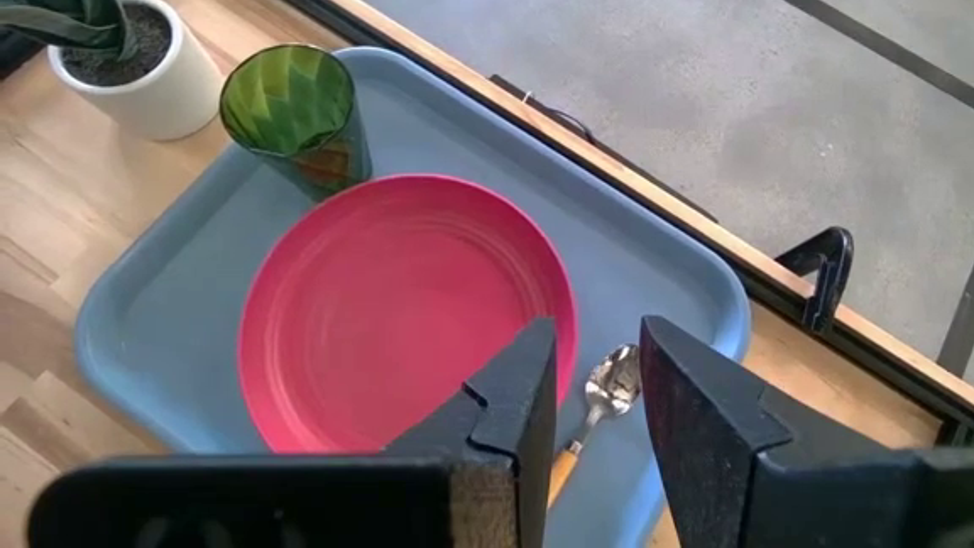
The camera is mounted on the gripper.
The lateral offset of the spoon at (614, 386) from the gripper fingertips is 4.0 cm to the right.
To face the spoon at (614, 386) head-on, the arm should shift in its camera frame down.
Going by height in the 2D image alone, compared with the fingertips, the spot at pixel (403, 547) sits lower.
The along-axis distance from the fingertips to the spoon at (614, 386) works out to 26.9 cm.
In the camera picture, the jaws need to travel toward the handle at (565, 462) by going down.
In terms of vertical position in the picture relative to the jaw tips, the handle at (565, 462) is further down.
